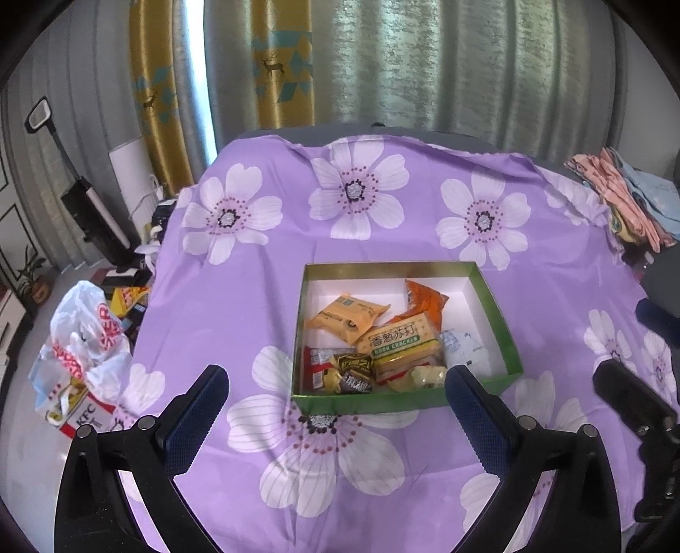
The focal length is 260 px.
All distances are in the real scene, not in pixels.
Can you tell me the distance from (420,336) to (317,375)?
0.136 m

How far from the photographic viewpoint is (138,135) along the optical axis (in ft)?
2.348

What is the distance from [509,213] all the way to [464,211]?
0.378 ft

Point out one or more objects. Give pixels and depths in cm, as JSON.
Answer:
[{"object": "green-rimmed cardboard snack box", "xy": [495, 308], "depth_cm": 31.4}]

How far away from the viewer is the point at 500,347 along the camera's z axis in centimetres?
29.6

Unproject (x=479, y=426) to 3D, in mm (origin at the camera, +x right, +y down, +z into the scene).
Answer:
(49, 47, 72)

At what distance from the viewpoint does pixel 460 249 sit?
0.505m

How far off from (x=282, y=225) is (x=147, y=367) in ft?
1.319

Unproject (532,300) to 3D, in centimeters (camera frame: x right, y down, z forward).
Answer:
(36.5, 1.9, 39.3)

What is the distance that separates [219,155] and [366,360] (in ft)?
1.890

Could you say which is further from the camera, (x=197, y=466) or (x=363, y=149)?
(x=363, y=149)

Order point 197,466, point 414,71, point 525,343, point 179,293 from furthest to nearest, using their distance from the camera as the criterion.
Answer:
point 414,71 > point 179,293 > point 525,343 > point 197,466

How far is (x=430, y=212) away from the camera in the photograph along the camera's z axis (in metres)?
0.520

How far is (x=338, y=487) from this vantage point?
22.7 centimetres

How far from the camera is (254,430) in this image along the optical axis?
27.2cm

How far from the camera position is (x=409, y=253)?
20.25 inches

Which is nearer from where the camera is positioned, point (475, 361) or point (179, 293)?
point (475, 361)

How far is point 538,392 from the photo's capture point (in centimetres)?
27.6
